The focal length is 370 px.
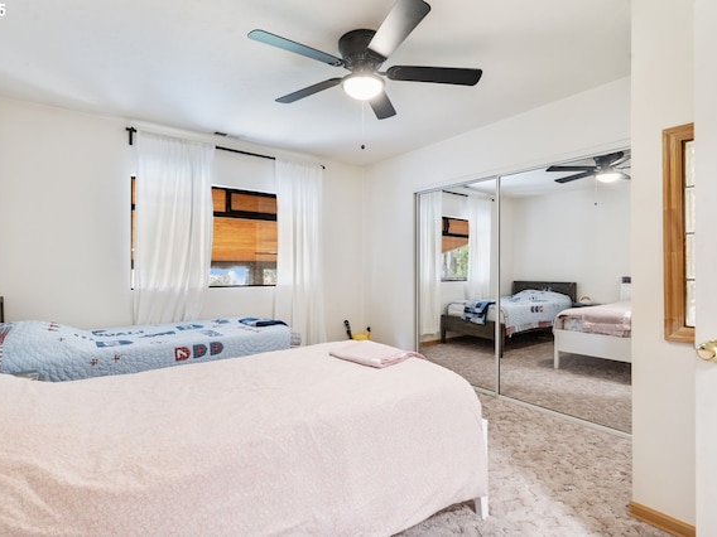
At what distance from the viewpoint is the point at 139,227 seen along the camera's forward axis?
11.3 ft

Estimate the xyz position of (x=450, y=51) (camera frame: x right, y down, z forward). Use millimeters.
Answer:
(583, -1393, 2363)

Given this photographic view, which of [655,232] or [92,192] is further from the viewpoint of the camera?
[92,192]

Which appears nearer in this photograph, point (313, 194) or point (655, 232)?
point (655, 232)

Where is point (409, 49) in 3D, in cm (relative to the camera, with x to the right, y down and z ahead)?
(32, -139, 234)

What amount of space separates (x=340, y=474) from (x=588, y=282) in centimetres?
272

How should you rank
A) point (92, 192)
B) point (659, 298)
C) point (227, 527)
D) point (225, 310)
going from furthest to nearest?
point (225, 310), point (92, 192), point (659, 298), point (227, 527)

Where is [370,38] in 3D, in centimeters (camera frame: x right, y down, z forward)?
(7, -132, 211)

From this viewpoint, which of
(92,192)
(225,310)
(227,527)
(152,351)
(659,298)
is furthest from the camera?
(225,310)

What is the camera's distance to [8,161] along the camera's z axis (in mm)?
2952

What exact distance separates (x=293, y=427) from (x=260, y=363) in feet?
2.70

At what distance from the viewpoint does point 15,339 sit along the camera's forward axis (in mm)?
2191

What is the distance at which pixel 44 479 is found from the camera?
91 cm

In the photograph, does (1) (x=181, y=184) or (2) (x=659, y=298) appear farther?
(1) (x=181, y=184)

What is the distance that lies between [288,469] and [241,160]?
366 cm

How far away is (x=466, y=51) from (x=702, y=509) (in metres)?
2.49

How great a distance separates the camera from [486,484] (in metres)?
1.73

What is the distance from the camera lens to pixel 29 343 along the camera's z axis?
219 centimetres

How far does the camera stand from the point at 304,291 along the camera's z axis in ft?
14.5

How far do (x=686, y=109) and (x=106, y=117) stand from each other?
419 cm

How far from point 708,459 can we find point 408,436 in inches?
37.2

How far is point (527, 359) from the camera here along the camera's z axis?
11.5 feet

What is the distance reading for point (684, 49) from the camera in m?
1.67
